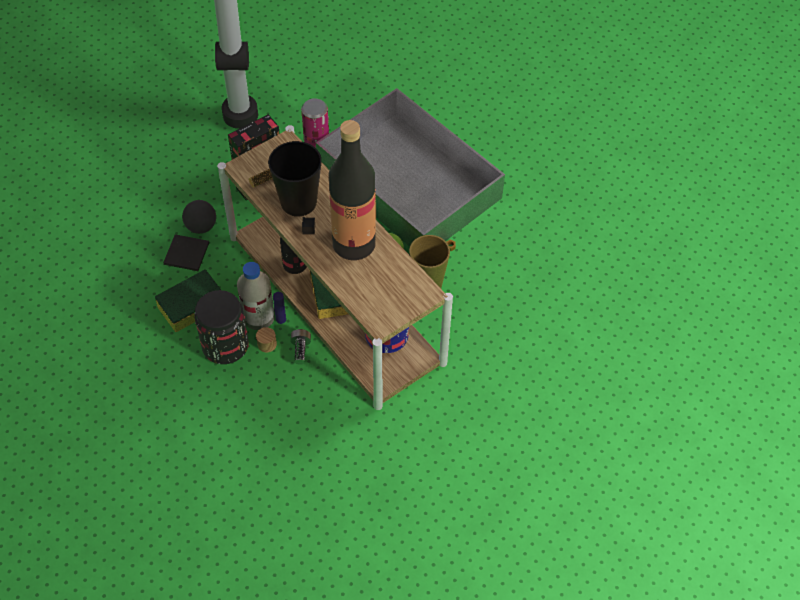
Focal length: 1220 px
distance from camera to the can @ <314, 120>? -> ~2.43 m
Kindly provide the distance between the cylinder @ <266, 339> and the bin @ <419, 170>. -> ~0.52 m
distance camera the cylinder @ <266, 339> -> ~2.25 m
